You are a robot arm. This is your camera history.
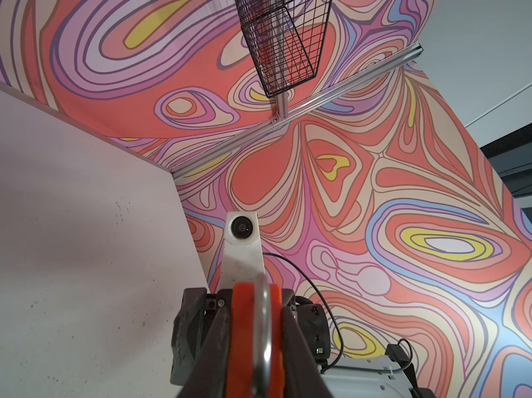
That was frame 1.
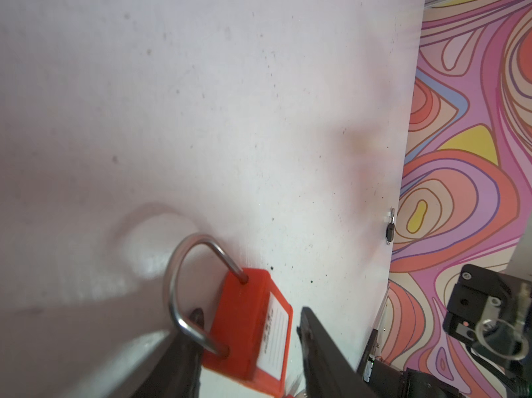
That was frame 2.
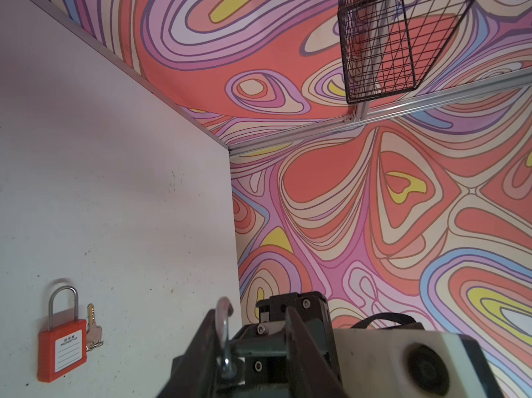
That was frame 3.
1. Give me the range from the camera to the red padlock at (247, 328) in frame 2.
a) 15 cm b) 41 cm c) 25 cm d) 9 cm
d
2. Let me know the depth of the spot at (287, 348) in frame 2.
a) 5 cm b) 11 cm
b
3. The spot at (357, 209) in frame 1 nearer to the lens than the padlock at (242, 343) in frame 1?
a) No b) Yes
a
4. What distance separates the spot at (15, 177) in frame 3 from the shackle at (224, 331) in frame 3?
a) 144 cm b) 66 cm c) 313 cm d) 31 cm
d
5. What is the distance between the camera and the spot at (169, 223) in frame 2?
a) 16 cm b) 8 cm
b
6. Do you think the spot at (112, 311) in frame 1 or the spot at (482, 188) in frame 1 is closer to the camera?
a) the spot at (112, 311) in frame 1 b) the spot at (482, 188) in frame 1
a
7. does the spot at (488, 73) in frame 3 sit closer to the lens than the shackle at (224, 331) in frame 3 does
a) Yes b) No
b
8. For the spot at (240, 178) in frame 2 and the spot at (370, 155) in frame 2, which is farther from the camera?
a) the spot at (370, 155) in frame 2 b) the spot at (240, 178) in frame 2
a
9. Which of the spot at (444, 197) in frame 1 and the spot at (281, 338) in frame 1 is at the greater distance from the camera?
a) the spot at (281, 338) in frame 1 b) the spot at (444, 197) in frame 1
b
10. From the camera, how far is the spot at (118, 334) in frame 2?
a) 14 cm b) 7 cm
b
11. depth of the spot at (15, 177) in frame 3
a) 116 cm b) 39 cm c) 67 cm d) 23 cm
d
